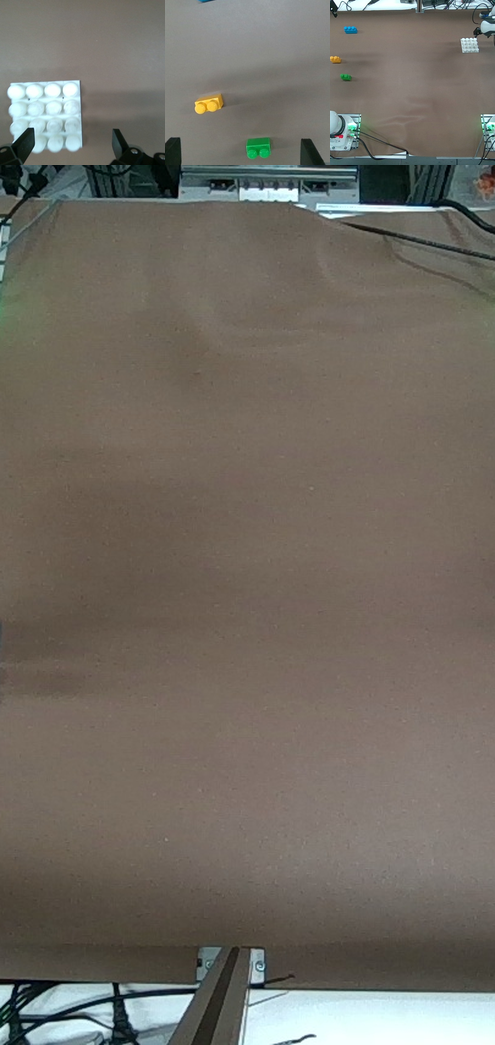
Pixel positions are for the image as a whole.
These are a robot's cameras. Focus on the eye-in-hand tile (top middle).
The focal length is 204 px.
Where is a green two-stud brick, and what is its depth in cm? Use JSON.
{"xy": [258, 148], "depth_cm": 53.2}
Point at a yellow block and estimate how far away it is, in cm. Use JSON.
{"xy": [209, 105], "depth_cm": 50.0}
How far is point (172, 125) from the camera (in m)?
0.57
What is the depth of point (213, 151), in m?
0.58
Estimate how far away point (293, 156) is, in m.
0.58
